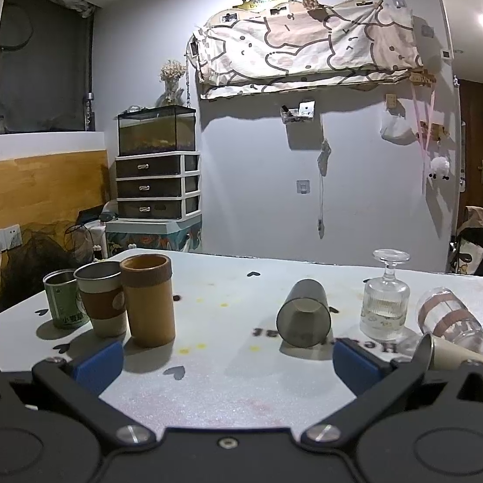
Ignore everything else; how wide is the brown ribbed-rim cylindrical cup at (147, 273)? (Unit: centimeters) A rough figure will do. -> 6 centimeters
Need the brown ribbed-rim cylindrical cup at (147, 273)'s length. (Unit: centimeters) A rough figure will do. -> 13 centimeters
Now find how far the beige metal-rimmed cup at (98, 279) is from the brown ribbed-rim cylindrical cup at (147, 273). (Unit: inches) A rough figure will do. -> 3 inches
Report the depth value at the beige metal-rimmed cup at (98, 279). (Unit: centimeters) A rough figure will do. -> 42 centimeters
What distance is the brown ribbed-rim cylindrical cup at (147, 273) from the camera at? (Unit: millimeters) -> 401 millimeters
